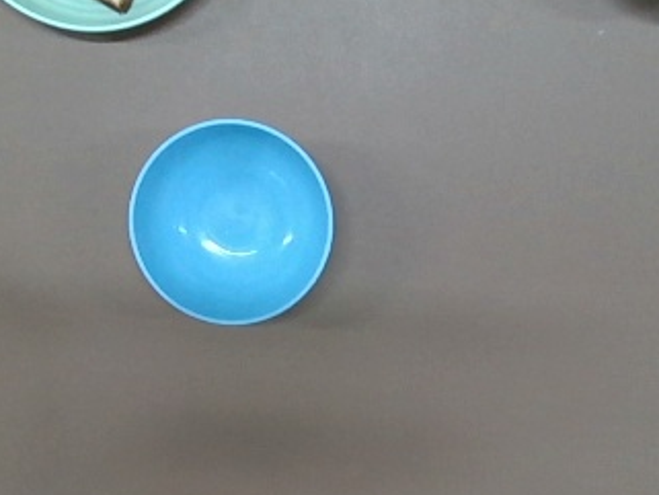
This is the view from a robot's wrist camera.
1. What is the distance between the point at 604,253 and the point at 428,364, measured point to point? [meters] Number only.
0.15
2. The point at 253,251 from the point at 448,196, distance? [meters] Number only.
0.14
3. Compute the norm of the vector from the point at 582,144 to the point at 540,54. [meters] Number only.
0.07
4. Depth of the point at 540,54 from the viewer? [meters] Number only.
0.56
